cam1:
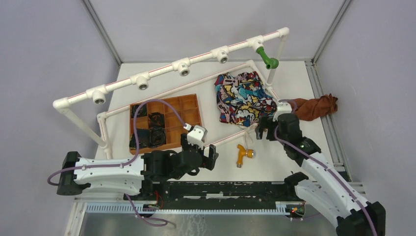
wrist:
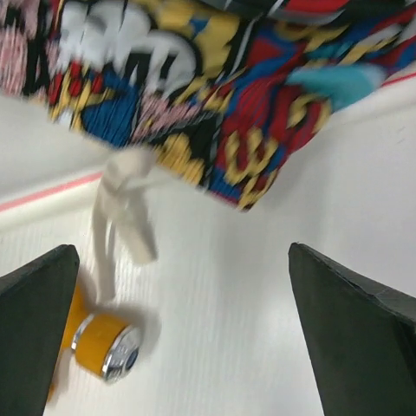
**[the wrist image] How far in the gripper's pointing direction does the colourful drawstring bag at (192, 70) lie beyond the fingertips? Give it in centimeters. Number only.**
12.9

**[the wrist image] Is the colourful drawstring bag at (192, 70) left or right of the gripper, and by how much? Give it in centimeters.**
right by 0.6

